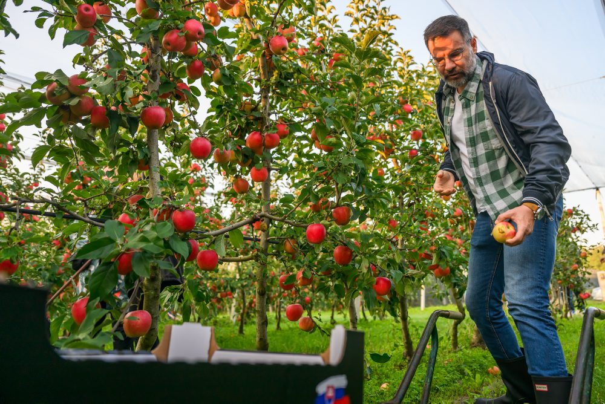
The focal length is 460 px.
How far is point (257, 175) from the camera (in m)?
2.643
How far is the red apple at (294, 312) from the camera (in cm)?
275.2
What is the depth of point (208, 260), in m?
2.029
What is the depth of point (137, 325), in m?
1.455
